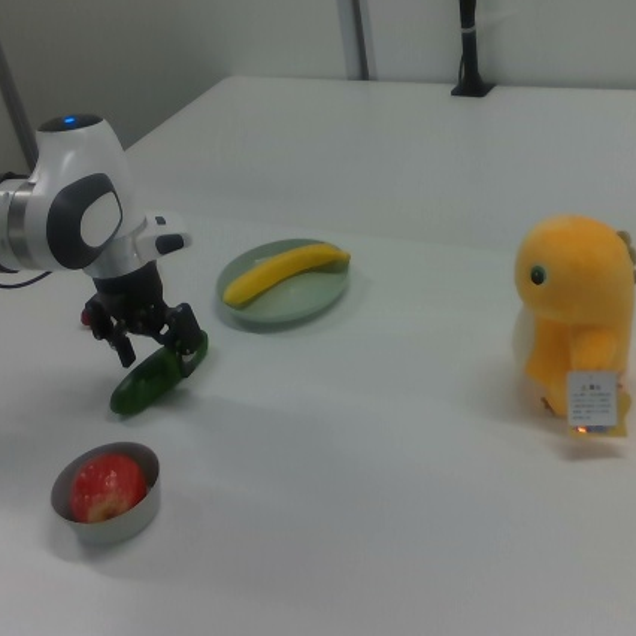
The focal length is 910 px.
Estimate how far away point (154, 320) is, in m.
1.09
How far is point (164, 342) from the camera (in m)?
1.10
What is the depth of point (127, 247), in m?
1.02
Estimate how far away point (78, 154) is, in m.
0.94
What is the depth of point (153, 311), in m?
1.08
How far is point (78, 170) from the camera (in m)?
0.94
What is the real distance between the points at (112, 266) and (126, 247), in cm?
2.8
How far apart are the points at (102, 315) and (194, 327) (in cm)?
13.1
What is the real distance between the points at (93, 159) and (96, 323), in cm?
26.4
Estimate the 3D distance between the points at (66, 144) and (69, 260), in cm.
12.3
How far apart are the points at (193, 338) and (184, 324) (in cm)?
3.2
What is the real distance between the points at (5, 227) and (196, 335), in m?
0.28
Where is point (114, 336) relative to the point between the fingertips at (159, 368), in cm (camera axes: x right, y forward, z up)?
-5.2, -2.0, 4.1
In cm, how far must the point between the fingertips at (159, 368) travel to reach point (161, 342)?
7.3
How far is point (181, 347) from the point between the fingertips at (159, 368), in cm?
7.4
